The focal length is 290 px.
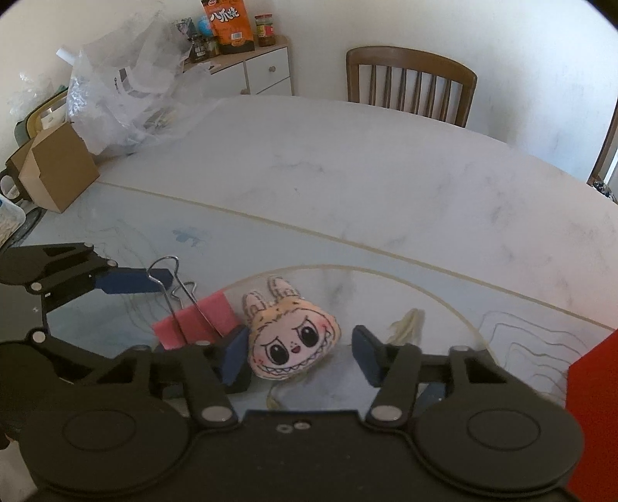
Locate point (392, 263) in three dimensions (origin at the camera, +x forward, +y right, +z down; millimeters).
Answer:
(209, 67, -1)

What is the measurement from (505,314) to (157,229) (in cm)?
31.2

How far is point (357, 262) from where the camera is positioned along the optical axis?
212 millimetres

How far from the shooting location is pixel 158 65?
0.426 metres

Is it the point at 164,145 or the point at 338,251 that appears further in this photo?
the point at 164,145

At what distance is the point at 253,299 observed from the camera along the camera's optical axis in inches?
6.09

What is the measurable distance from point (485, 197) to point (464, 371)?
0.254m

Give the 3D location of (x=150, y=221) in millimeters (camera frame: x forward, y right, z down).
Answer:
(264, -157, -45)

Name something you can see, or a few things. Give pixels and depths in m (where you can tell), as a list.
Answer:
- red box [595,405]
- wooden chair [412,60]: 0.737 m
- plastic bag [127,89]: 0.398 m
- white table [386,162]: 0.296 m
- cardboard box [58,177]

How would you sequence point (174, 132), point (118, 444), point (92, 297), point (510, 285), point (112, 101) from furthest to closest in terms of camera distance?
1. point (174, 132)
2. point (112, 101)
3. point (92, 297)
4. point (510, 285)
5. point (118, 444)

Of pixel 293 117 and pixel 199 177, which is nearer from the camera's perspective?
pixel 199 177

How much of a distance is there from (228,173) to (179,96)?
1.022 ft

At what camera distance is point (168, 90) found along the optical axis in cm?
44.8

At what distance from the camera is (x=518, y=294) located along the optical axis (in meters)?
0.181

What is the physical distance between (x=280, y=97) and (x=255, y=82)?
19.09 inches

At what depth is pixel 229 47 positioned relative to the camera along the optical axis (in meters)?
0.779

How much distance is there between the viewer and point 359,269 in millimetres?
208

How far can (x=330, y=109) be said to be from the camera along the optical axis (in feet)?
1.309
